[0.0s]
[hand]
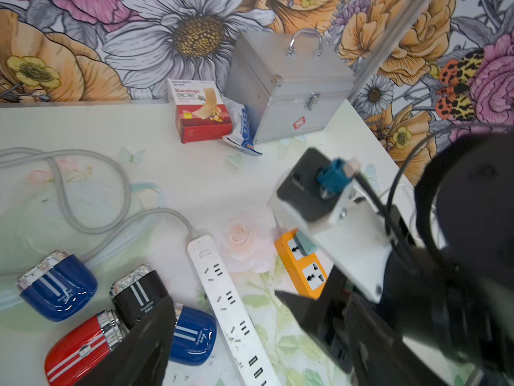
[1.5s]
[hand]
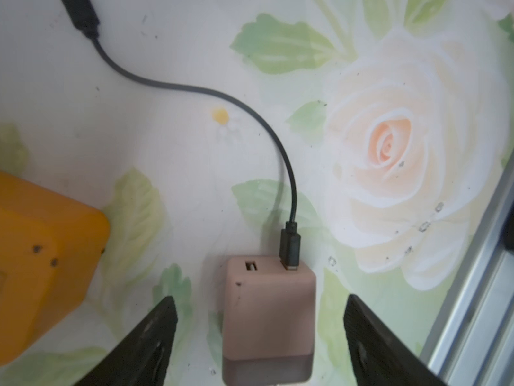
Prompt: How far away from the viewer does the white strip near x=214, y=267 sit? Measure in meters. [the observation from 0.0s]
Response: About 0.331 metres

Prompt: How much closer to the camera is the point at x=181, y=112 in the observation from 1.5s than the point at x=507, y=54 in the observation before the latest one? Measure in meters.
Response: 0.352 metres

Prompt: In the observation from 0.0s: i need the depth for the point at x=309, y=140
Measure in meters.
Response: About 0.590 metres

